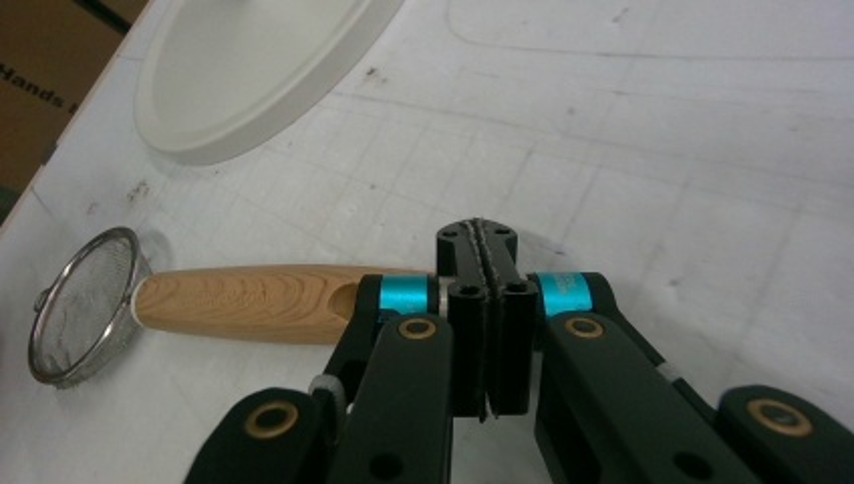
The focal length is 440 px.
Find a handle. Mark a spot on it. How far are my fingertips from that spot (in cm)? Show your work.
Where the fingertips would meet: at (461, 267), depth ≈ 11.2 cm
Handle: at (264, 303), depth ≈ 11.7 cm
Ahead = object depth − fingertip depth = 11.7 − 11.2 = 0.5 cm
Right of the fingertips ≈ -5.2 cm
Down from the fingertips ≈ 1.0 cm
Straight-line distance = √(ahead² + right² + down²) = √(0.5² + (-5.2)² + 1.0²) = 5.3 cm
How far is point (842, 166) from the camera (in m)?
0.081
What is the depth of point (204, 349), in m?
0.157
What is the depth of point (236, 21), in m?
0.226
